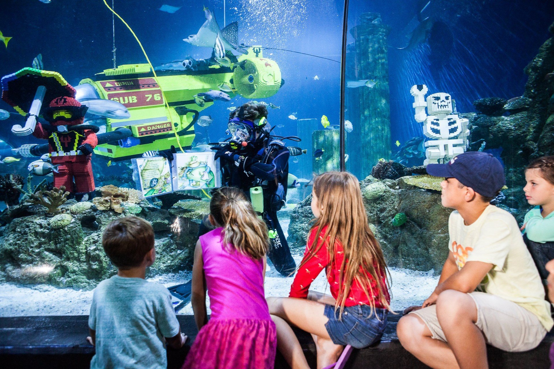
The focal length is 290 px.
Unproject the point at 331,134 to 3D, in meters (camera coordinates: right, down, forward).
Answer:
(1.20, -1.11, 6.41)

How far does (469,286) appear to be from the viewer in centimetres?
133

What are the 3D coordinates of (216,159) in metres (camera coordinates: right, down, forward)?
(-0.88, -0.36, 4.20)

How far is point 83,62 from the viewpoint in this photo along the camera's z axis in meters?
5.39

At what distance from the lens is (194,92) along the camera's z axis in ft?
16.9

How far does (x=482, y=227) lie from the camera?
4.67 feet

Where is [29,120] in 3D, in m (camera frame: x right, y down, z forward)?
(-3.22, -0.83, 3.75)

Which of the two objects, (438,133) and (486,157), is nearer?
(486,157)

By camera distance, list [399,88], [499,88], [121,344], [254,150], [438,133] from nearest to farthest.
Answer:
1. [121,344]
2. [254,150]
3. [438,133]
4. [499,88]
5. [399,88]

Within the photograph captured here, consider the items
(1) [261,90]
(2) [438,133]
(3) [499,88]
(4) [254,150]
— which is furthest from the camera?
(3) [499,88]

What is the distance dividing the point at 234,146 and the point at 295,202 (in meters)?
6.10

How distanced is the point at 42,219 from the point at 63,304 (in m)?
1.26

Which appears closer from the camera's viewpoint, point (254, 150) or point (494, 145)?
point (254, 150)

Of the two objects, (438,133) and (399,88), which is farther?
(399,88)

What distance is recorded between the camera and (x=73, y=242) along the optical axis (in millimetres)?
3689

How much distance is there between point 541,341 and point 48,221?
475 centimetres

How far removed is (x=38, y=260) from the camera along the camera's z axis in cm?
363

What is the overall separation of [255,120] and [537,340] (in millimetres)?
2668

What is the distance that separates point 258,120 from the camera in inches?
122

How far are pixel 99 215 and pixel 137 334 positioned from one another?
10.4ft

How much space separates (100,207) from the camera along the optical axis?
12.6ft

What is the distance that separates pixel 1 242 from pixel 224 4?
223 inches

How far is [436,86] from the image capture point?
7969 millimetres
